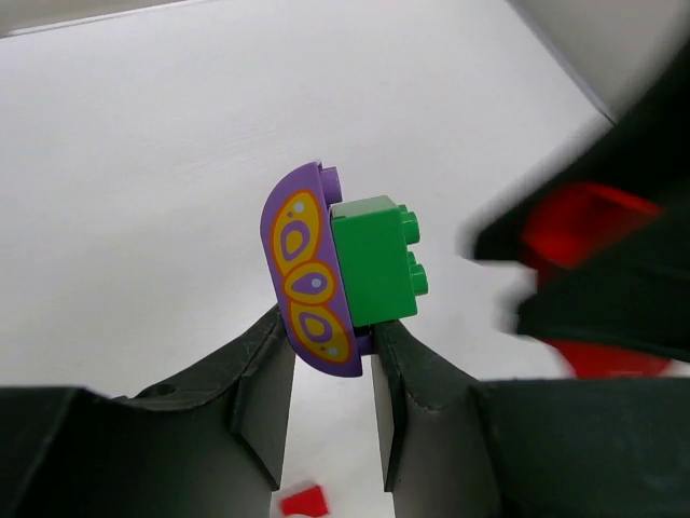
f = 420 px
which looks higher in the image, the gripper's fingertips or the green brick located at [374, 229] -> the green brick located at [374, 229]
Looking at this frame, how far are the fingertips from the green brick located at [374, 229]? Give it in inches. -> 1.8
